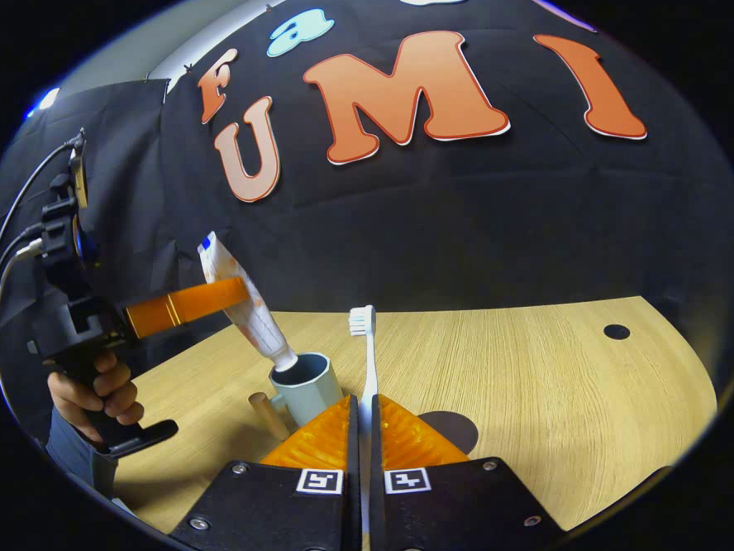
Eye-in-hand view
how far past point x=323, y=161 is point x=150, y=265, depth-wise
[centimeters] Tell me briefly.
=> by 29 cm
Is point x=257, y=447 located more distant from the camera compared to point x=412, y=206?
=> No
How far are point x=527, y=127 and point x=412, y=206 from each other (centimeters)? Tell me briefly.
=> About 31 cm apart.
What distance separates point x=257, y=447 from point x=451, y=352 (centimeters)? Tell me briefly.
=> Close to 40 cm.
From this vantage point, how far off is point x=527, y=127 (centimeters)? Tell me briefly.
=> 34 cm from the camera.
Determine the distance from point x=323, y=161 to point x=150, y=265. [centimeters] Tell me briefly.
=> It comes to 91 cm.
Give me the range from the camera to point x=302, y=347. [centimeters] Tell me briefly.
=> Around 63 cm.
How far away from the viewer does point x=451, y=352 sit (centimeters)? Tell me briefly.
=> Point x=451, y=352 sits about 48 cm away.
